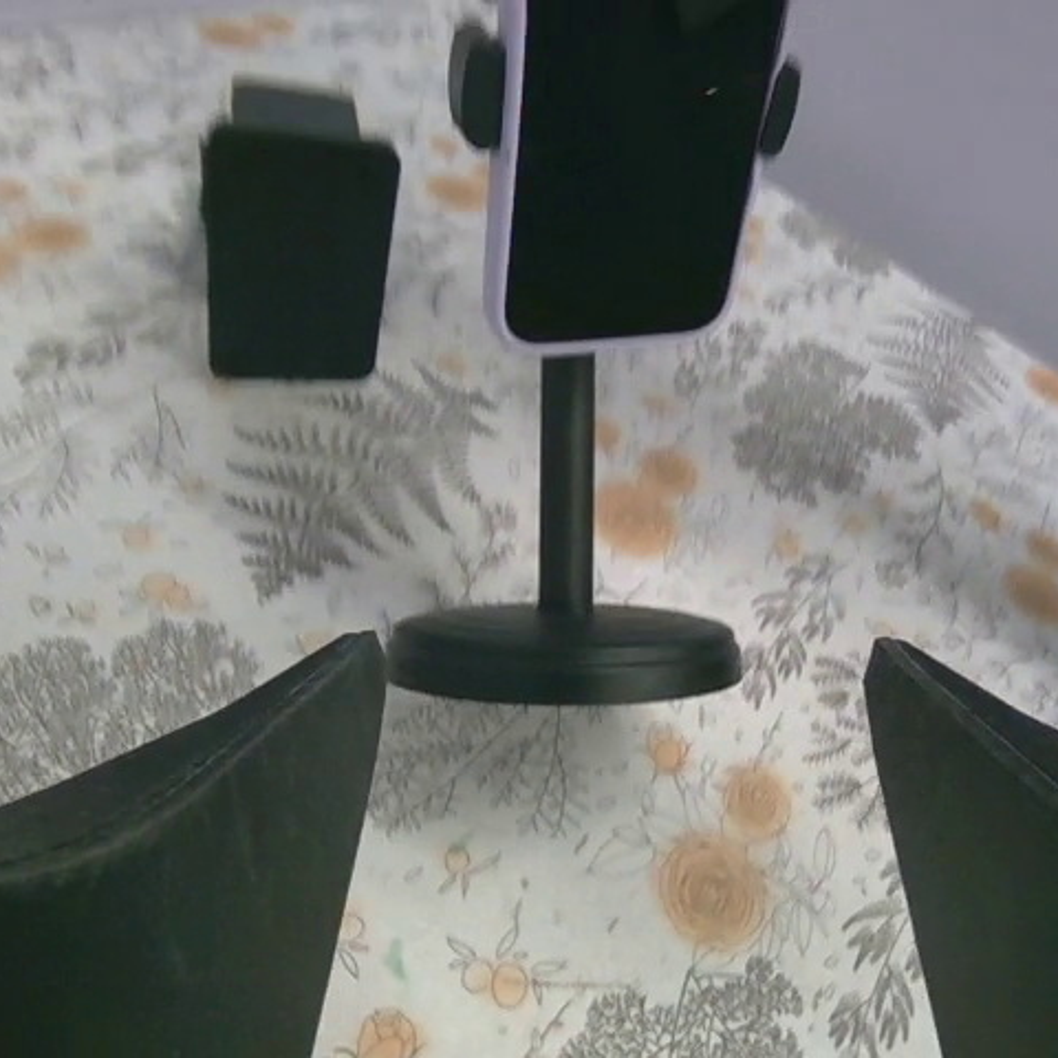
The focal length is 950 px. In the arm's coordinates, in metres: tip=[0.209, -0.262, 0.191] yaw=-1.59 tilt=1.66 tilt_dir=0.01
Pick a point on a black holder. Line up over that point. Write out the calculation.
Black holder: at (552, 651)
Going straight down, the gripper lands at: (445, 1032)
Offset right in the picture ≈ 0.003 m
Offset up in the picture ≈ 0.064 m
Picture right, in the arm's axes = (cos(yaw), sin(yaw)) = (cos(-1.59), sin(-1.59)) = (-0.019, -1.000)
Picture up, in the arm's axes = (-sin(yaw), cos(yaw)) = (1.000, -0.019)
Move = offset right · picture right + offset up · picture up = 0.003 · (-0.019, -1.000) + 0.064 · (1.000, -0.019) = (0.064, -0.004) m
Goal = tip + move = (0.209, -0.262) + (0.064, -0.004) = (0.273, -0.266) m
Distance to move = √(0.064² + (-0.004)²) = 0.064 m
Already lined up (within 0.02 m)? 0.064 ≥ 0.02, so no
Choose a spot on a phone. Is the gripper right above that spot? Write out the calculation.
Phone: at (635, 82)
Going straight down, the gripper lands at: (445, 1032)
Offset right in the picture ≈ -0.011 m, ignoring height (the point only appears right of the landing spot because of the viewpoint)
Offset up in the picture ≈ 0.147 m
Picture right, in the arm's axes = (cos(yaw), sin(yaw)) = (cos(-1.59), sin(-1.59)) = (-0.019, -1.000)
Picture up, in the arm's axes = (-sin(yaw), cos(yaw)) = (1.000, -0.019)
Move = offset right · picture right + offset up · picture up = -0.011 · (-0.019, -1.000) + 0.147 · (1.000, -0.019) = (0.147, 0.008) m
Goal = tip + move = (0.209, -0.262) + (0.147, 0.008) = (0.356, -0.254) m
Distance to move = √(0.147² + 0.008²) = 0.147 m
Lined up (within 0.02 m)? 0.147 ≥ 0.02, so no
